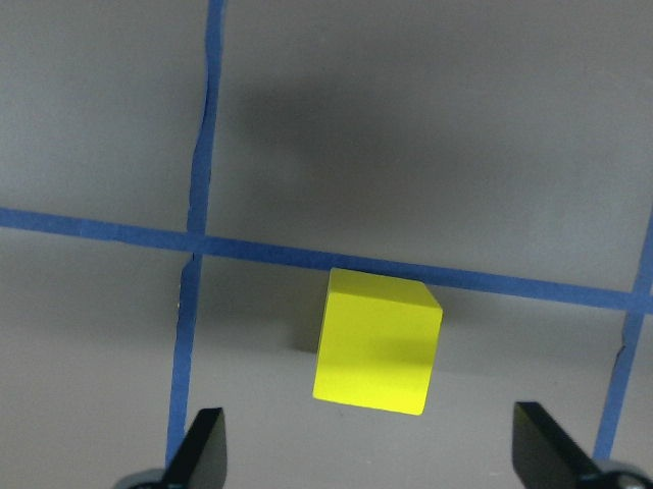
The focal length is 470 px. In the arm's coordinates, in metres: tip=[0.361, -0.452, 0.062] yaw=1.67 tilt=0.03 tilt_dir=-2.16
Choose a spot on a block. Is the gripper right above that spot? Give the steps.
Block: at (382, 320)
Where the gripper would land: (362, 380)
Gap right in the image ~ 0.007 m
Gap up in the image ~ 0.024 m
Image right, in the arm's axes = (cos(yaw), sin(yaw)) = (cos(1.67), sin(1.67)) = (-0.099, 0.995)
Image up, in the arm's axes = (-sin(yaw), cos(yaw)) = (-0.995, -0.099)
Move = gap right * image right + gap up * image up = 0.007 * (-0.099, 0.995) + 0.024 * (-0.995, -0.099) = (-0.025, 0.005) m
Goal = tip + move = (0.361, -0.452) + (-0.025, 0.005) = (0.336, -0.447) m
Distance to move = sqrt((-0.025)**2 + 0.005**2) = 0.025 m
Lined up (within 0.02 m)? 0.025 >= 0.02, so no
